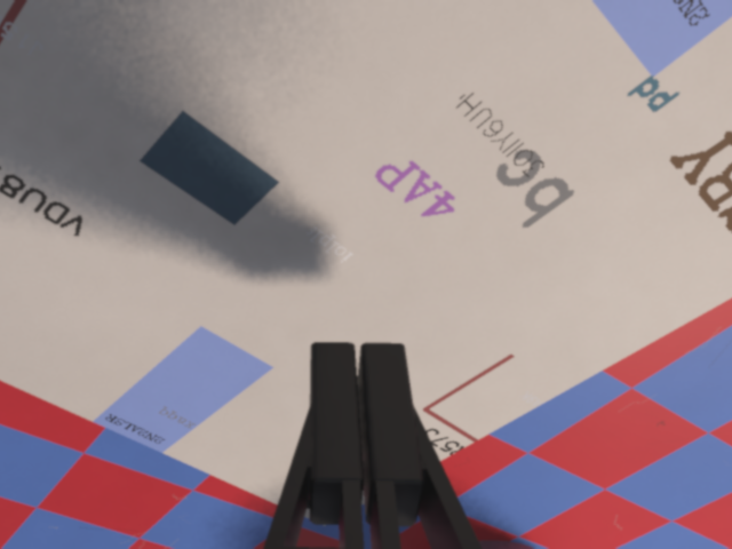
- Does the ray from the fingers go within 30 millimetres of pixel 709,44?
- No.
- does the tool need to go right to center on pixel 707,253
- Yes.
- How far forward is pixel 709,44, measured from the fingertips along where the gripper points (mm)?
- 24 millimetres.
